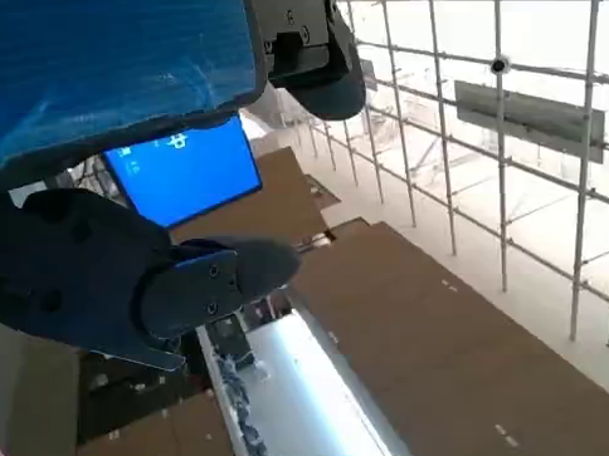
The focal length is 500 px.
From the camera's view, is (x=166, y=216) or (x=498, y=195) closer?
(x=166, y=216)

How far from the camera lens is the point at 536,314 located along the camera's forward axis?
318.1 cm

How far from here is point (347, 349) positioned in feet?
9.706

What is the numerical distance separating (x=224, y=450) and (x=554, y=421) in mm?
1644

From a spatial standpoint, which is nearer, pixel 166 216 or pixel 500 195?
pixel 166 216

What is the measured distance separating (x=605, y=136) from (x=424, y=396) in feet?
5.498

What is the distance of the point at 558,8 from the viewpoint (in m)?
2.647

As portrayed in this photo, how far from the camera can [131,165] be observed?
122.0 cm

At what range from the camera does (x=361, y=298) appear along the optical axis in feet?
10.829

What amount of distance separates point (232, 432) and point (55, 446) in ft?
3.377

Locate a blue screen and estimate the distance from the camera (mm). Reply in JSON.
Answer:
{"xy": [196, 172], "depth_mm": 1326}

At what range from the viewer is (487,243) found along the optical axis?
12.423 ft

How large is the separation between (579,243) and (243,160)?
2492mm

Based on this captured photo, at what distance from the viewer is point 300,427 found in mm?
2817

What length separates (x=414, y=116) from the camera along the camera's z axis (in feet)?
13.688

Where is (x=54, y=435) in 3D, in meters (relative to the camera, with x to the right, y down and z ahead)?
(-1.455, 1.212, 2.736)

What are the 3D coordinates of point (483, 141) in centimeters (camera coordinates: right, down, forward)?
(125.1, -60.7, 356.2)

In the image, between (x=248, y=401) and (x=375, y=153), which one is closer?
(x=248, y=401)
